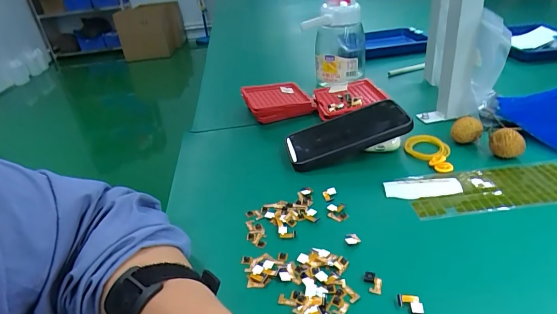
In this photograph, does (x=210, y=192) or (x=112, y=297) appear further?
(x=210, y=192)

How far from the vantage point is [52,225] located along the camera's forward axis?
0.261 metres

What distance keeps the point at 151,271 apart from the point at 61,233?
0.083m

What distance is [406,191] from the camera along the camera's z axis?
0.399m

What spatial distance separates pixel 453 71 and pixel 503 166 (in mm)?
142

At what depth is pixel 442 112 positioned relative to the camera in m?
0.533

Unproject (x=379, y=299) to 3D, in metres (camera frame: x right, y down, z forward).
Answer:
(0.081, 0.114, 0.289)

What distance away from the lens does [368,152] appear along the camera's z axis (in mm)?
469

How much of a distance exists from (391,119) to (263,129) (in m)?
0.190

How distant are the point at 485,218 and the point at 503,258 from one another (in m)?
0.041

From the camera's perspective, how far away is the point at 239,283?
12.08 inches

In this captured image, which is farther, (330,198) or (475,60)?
(475,60)

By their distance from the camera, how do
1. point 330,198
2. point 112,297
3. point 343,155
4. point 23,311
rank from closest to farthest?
point 112,297 < point 23,311 < point 330,198 < point 343,155

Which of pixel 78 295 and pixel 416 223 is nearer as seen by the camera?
pixel 78 295

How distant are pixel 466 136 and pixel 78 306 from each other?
1.506ft

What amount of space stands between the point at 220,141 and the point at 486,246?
1.263 feet

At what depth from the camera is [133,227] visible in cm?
27.0

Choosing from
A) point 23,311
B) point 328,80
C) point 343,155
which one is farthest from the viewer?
point 328,80

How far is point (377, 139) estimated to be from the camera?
0.443 metres

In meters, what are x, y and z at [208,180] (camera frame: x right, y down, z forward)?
(-0.094, 0.032, 0.482)

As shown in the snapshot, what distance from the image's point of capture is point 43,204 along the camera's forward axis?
261 millimetres

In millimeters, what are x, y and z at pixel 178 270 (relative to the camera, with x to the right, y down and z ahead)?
(-69, 79, 250)

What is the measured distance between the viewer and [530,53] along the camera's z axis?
2.495 ft
